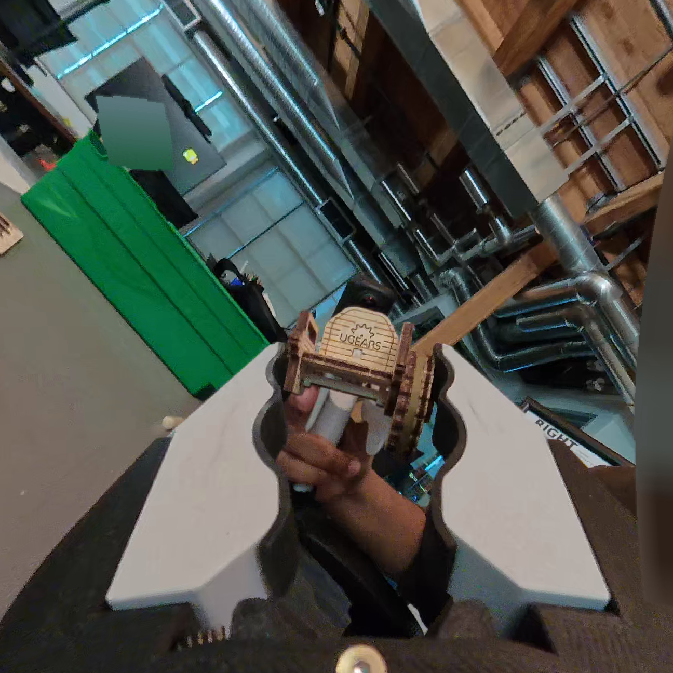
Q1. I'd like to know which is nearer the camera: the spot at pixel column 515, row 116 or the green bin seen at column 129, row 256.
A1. green bin seen at column 129, row 256

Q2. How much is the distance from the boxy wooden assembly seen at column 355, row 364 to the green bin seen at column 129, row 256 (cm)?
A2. 42.5

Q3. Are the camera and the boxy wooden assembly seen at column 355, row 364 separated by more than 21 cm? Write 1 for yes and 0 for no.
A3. 0

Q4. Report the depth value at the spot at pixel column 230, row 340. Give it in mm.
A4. 480

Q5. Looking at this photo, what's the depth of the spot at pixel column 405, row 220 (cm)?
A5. 473.3

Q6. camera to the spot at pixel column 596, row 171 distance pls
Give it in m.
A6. 3.106

